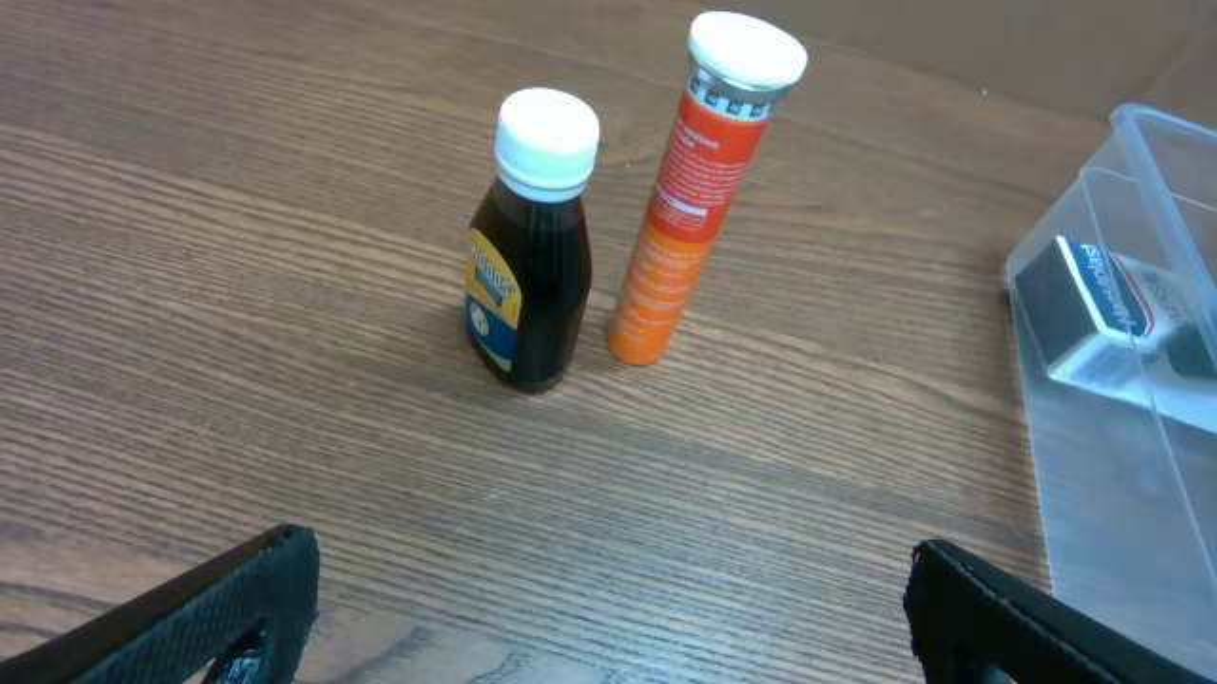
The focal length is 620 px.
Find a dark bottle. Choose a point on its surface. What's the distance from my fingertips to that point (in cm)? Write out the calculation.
Where the fingertips would meet: at (604, 562), depth ≈ 9.5 cm
Dark bottle: at (529, 266), depth ≈ 20.1 cm
Forward = object depth − fingertip depth = 20.1 − 9.5 = 10.6 cm
Right of the fingertips ≈ -2.5 cm
Down from the fingertips ≈ -5.9 cm
Distance = √(forward² + right² + down²) = √(10.6² + (-2.5)² + (-5.9)²) = 12.4 cm
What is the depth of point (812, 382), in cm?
28.7
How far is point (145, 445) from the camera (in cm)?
20.7
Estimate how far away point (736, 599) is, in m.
0.216
